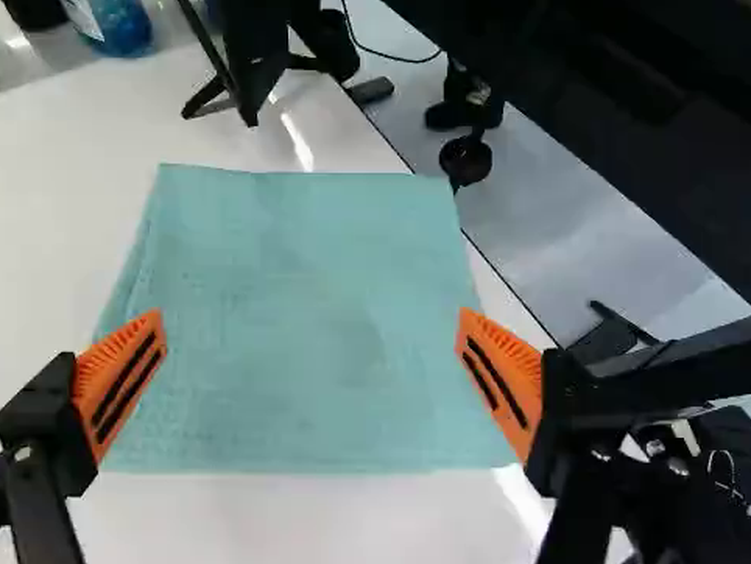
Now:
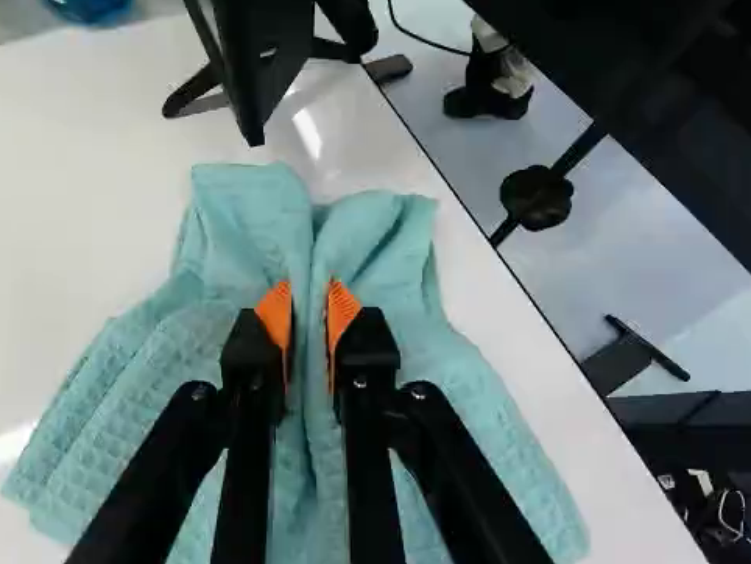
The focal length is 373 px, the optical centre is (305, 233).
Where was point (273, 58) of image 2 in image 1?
[261, 64]
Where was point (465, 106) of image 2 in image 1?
[444, 118]
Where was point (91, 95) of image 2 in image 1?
[127, 106]
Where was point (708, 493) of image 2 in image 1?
[696, 453]
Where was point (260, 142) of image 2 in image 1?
[255, 124]
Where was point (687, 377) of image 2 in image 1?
hidden
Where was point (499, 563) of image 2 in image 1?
on the gripper
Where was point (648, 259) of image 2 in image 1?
[627, 247]
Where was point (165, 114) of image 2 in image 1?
[184, 116]
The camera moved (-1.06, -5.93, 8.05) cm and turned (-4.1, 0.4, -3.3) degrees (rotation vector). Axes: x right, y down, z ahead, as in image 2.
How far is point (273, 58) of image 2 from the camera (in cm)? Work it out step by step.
Same point in image 1: (261, 64)
Lens distortion: small
Corrected for the turn = (261, 64) rotated by (4.1, -0.4, 3.3) degrees = (268, 28)
Shift in y = 28 - 58 = -30 px
Pixels from centre = 28 - 233 = -205 px
Depth = (focal length × move down - pixels from centre × move ahead) / shift = (373 × (-5.93) - (-205) × 8.05) / (-30) = (-2211.89 - (-1650.25)) / (-30) = -561.64 / (-30) = 18.7 cm
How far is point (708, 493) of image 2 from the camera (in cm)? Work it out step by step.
Same point in image 1: (696, 453)
Lens distortion: too large to triangulate
Depth by eye ≈ 64.1 cm
